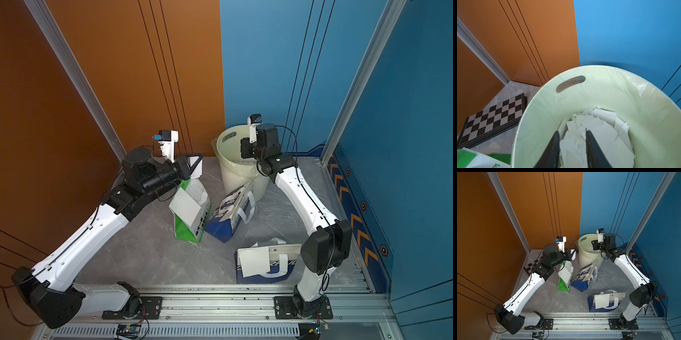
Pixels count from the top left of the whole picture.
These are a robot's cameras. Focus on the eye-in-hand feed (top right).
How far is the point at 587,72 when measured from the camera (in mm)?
255

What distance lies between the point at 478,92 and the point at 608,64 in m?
0.783

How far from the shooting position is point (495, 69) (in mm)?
678

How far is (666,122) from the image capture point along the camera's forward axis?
0.156 m

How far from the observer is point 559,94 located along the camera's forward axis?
0.878ft

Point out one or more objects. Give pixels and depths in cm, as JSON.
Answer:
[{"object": "pale green lined bin", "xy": [543, 102], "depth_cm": 22.8}, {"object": "folded chessboard", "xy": [492, 117], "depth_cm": 51.3}]

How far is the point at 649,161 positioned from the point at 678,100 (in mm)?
341

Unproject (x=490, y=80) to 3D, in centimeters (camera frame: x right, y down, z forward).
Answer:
(-54.1, -2.1, 67.5)

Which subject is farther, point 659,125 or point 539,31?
point 539,31

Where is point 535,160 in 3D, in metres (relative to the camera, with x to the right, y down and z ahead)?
(-0.063, 0.138, 0.187)

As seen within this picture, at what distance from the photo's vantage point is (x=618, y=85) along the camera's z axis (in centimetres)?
24.1

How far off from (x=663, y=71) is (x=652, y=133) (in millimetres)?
240

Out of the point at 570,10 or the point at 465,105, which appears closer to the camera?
the point at 570,10

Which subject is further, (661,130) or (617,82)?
(617,82)

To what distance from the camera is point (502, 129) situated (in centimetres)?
47.9

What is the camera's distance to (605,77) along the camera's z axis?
0.250 meters

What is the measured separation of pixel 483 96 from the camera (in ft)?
2.141

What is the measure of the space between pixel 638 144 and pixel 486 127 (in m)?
0.637
